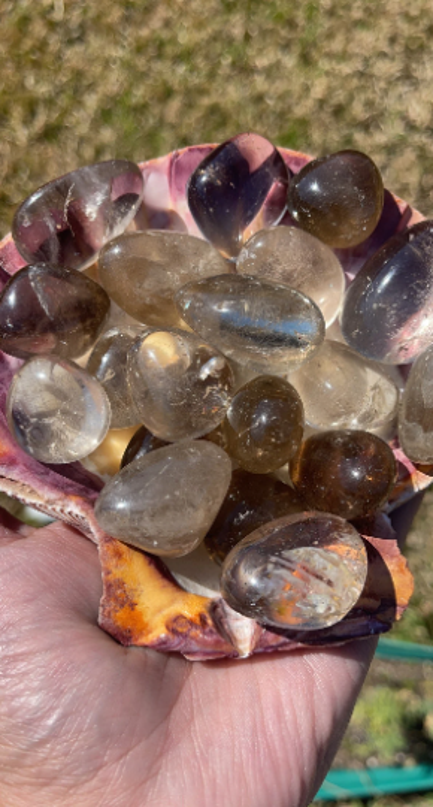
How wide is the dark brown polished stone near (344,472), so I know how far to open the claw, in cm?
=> 2 cm.
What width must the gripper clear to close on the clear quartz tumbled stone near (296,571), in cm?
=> 3 cm.
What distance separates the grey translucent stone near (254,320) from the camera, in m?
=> 0.30 m.
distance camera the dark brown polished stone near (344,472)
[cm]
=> 30 cm.
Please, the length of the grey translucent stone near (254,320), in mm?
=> 39 mm.
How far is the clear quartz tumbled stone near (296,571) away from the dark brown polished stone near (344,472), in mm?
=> 31 mm.
